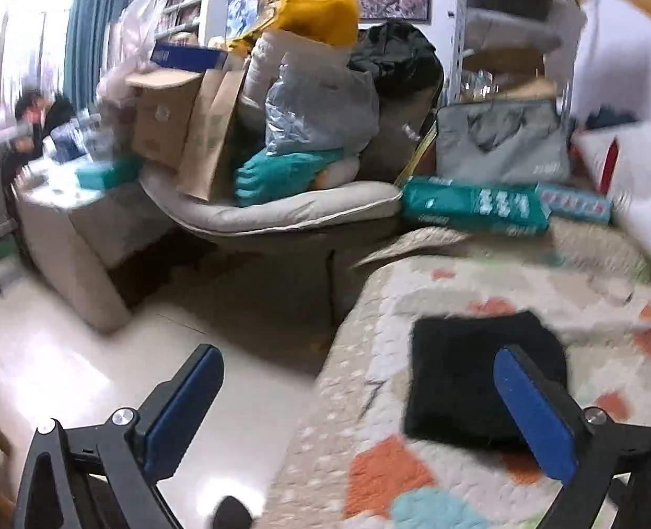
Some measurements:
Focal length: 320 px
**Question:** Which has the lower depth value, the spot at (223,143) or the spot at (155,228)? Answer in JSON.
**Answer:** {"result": "spot at (223,143)"}

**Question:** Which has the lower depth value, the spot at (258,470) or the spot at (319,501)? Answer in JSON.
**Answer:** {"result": "spot at (319,501)"}

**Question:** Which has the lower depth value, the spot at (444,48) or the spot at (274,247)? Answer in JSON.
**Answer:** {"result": "spot at (274,247)"}

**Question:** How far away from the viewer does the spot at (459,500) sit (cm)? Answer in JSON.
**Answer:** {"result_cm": 21.9}

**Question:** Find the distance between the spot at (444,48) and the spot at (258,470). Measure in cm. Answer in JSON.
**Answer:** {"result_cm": 248.4}

